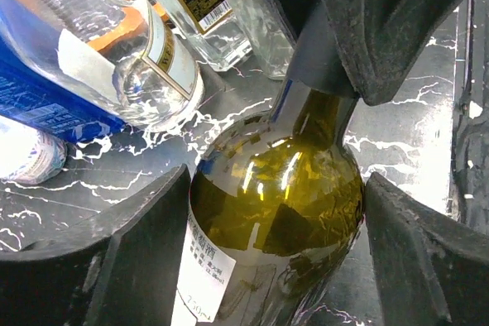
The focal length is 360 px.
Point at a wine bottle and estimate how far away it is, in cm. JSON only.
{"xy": [278, 208], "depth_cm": 11.9}
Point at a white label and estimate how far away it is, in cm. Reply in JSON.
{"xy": [208, 265], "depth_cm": 12.9}
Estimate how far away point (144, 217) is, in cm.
9.7
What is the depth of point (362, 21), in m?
0.08
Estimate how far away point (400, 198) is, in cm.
11.2
